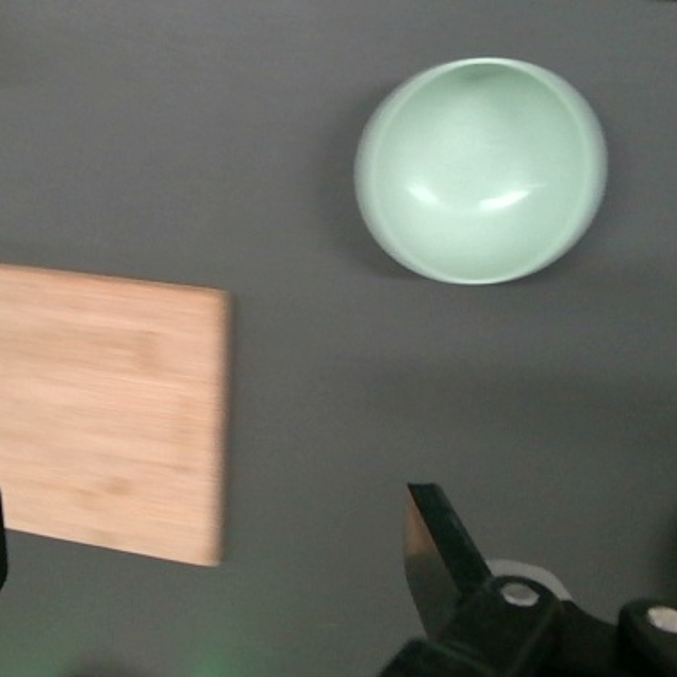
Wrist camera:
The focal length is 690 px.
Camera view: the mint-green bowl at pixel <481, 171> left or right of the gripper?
right
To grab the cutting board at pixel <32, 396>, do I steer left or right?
left
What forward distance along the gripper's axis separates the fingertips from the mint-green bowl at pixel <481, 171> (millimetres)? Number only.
292
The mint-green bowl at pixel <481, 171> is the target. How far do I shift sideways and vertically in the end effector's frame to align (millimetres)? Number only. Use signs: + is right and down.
160, -101
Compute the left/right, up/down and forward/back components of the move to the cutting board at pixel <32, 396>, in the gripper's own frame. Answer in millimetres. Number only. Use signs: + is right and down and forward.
-168, 76, 391
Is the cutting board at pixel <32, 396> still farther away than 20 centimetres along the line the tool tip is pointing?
yes
